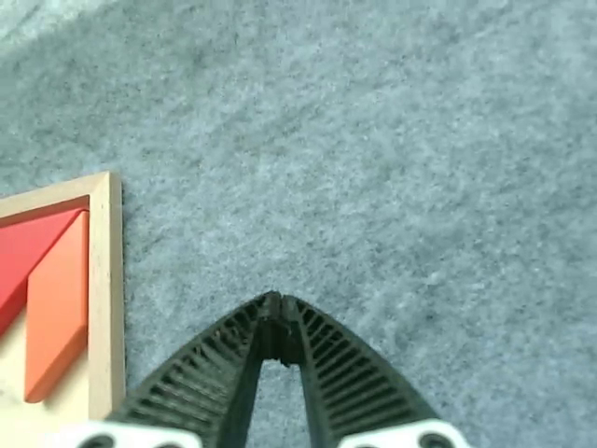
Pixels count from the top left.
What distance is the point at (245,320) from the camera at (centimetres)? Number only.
11.0
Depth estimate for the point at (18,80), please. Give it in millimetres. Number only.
218
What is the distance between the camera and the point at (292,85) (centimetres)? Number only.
18.5
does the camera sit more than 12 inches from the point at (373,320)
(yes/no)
No.
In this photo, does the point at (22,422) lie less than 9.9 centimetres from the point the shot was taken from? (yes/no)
No.
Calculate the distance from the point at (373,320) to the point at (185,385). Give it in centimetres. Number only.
7.6
